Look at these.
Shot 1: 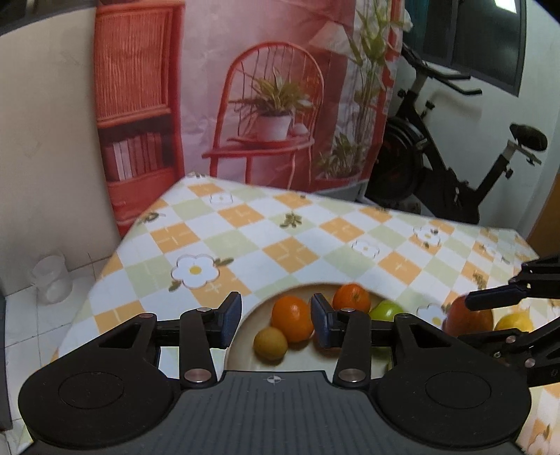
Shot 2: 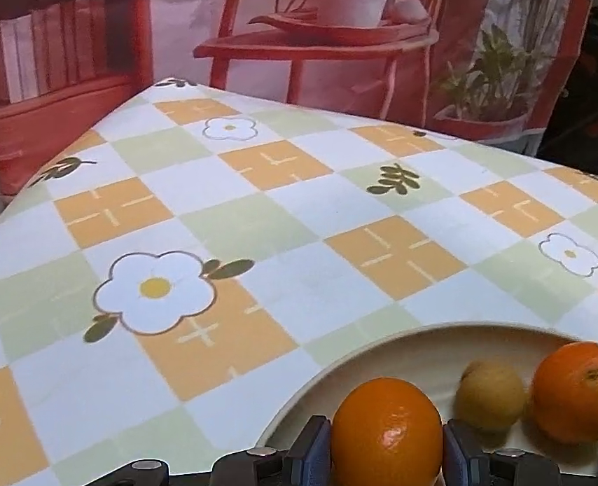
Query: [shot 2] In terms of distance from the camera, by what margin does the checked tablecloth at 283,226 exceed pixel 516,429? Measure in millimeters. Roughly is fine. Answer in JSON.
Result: {"estimate_mm": 107}
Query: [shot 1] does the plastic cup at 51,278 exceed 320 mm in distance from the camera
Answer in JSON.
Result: {"estimate": true}
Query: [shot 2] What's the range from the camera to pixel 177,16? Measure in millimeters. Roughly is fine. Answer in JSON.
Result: {"estimate_mm": 606}
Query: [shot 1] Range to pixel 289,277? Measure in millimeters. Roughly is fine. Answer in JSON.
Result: {"estimate_mm": 307}
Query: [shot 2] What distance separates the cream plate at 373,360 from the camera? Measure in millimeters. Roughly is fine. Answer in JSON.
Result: {"estimate_mm": 180}
